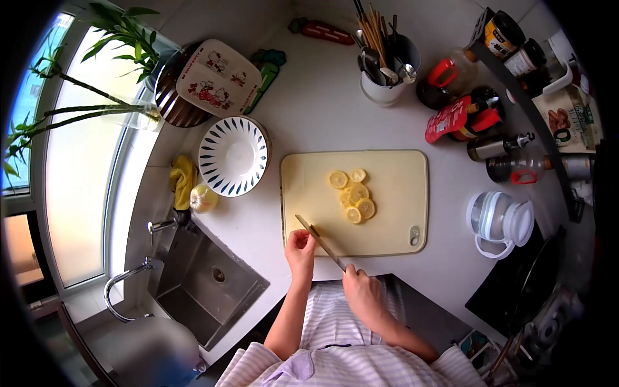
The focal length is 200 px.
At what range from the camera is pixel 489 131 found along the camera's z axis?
1.064 feet

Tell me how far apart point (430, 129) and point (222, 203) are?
2.049 feet

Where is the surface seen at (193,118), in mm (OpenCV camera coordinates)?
(-324, -208, 483)

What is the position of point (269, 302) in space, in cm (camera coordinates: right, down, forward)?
(-11.4, 35.5, 55.3)

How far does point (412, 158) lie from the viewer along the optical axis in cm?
45.8

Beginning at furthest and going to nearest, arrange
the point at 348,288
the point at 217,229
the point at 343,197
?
the point at 217,229 → the point at 343,197 → the point at 348,288

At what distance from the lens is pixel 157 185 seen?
0.55m

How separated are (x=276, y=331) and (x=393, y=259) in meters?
0.35

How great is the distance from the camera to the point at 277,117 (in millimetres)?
519

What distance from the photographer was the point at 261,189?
535 millimetres

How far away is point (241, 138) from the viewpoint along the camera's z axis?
496 millimetres

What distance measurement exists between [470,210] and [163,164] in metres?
0.96

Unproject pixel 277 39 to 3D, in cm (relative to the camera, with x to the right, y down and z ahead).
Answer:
(-9.2, -49.5, 50.6)

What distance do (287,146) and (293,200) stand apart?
141 millimetres

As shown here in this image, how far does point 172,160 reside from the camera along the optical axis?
21.13 inches

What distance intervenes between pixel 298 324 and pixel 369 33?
0.64m

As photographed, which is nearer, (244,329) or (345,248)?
(345,248)

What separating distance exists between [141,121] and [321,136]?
0.53 metres

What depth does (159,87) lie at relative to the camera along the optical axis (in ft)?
1.08

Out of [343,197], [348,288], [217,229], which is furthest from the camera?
[217,229]

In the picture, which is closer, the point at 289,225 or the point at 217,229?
the point at 289,225

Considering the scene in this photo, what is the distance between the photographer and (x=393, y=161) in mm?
469

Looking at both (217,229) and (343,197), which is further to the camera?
(217,229)
